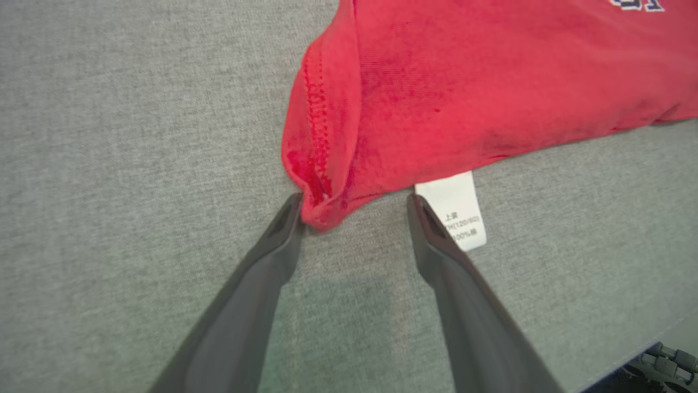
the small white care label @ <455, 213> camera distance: 11.0 cm
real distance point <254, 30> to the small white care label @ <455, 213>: 11.9 cm
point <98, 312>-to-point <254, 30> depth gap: 3.4 cm
